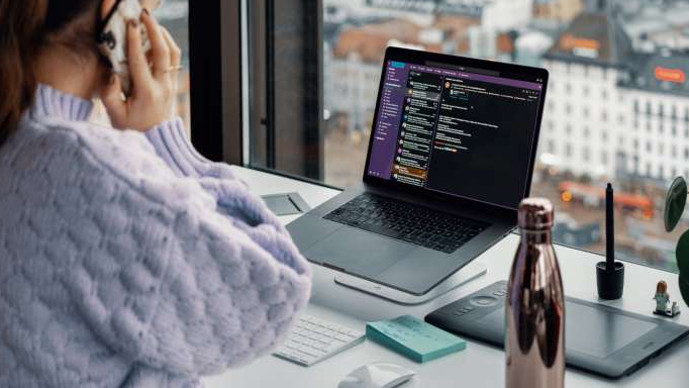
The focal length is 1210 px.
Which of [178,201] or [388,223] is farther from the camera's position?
[388,223]

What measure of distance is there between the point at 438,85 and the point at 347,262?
0.34m

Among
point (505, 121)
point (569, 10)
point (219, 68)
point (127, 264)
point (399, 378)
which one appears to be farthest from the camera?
point (219, 68)

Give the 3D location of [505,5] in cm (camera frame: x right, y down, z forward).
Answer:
(33, -39, 250)

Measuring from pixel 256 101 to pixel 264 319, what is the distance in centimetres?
183

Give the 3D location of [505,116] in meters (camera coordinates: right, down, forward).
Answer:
(0.26, -0.13, 1.96)

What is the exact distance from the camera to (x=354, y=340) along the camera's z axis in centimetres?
176

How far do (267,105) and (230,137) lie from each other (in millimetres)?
124

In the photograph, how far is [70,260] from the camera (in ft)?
3.95

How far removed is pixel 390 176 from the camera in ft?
7.07

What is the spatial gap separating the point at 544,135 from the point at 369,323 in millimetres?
812

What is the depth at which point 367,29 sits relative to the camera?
9.39 feet

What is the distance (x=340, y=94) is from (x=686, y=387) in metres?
1.56

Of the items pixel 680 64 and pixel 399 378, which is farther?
pixel 680 64

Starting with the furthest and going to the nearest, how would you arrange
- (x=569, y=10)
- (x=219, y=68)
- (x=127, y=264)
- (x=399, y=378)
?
(x=219, y=68)
(x=569, y=10)
(x=399, y=378)
(x=127, y=264)

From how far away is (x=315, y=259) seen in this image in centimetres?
203

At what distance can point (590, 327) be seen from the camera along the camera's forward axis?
1.75 meters

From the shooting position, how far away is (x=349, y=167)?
2.95 m

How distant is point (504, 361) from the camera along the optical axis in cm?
162

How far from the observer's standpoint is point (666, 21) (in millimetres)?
2227

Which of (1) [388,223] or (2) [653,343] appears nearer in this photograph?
(2) [653,343]

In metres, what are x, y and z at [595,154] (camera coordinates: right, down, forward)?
(0.50, -0.08, 2.38)

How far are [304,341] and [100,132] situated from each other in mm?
611
